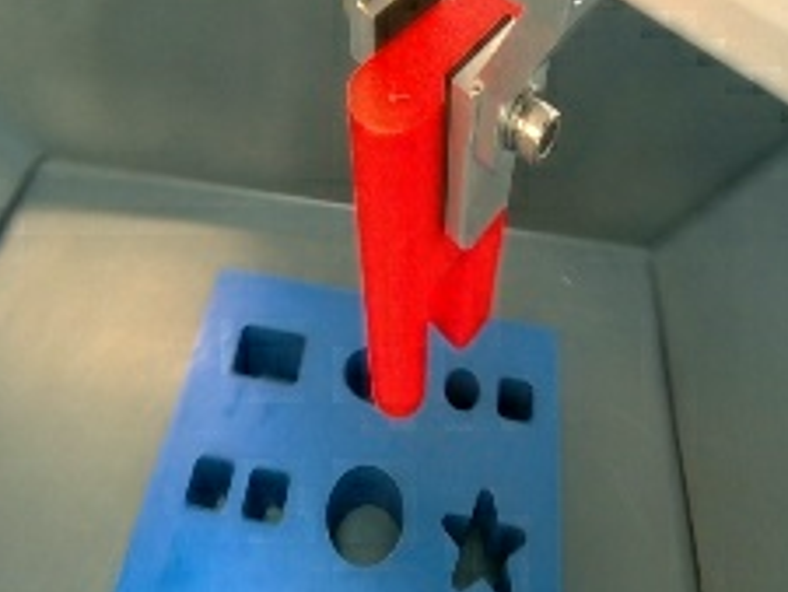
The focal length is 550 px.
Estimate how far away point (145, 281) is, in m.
0.423
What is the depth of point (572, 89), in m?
0.398
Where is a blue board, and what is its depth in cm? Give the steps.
Location: (302, 558)
Edges: (145, 506), (558, 506)
Span in the image = 558 − 145 = 413 px
Real span ≈ 22.9 cm
Depth = focal length × real span ÷ span in the image = 550 × 22.9 ÷ 413 = 30.5 cm
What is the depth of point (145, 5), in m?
0.391
